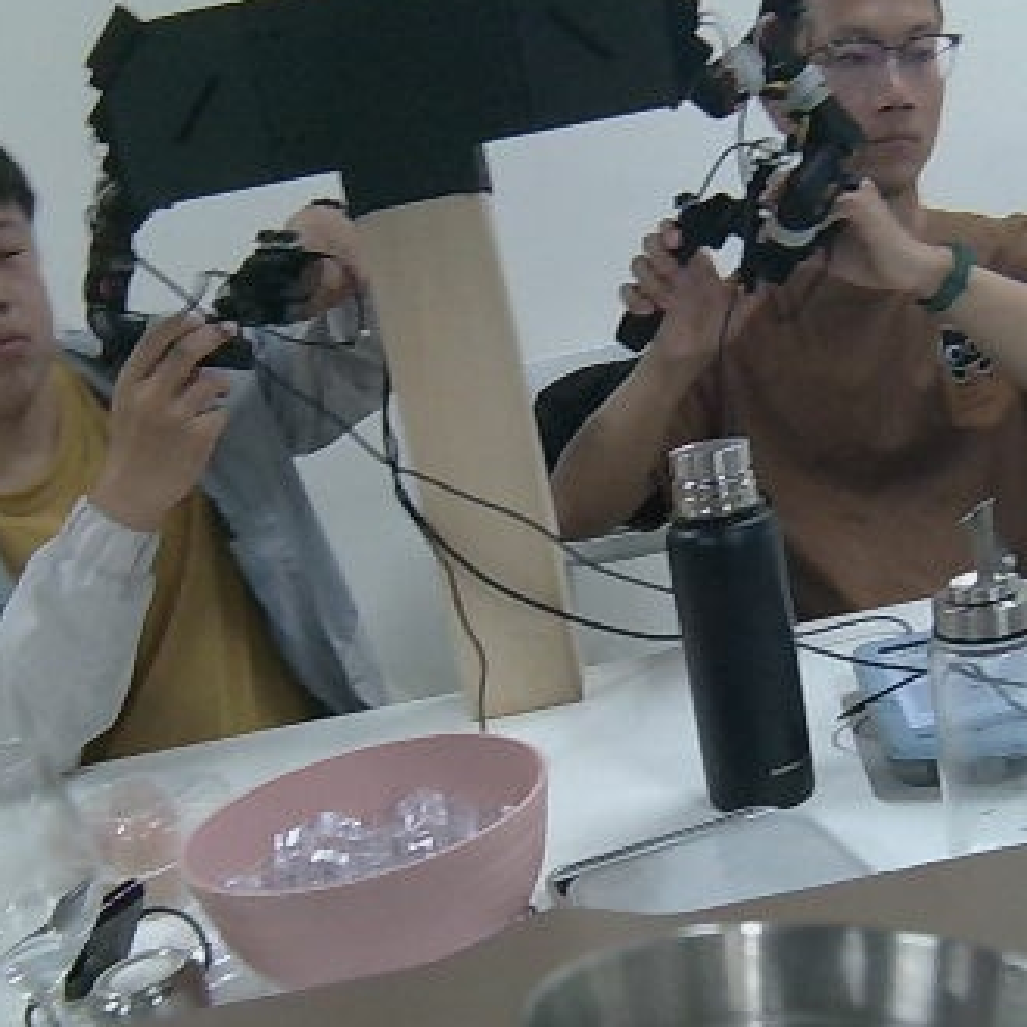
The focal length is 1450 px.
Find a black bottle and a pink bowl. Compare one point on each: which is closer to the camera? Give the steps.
Black bottle: pixel (723, 539), depth ≈ 82.6 cm
Pink bowl: pixel (412, 913), depth ≈ 68.6 cm
Compare the depths: 68.6 < 82.6
Closer to the camera: pink bowl
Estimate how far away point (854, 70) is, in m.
1.142
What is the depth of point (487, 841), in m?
0.686
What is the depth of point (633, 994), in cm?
20.9
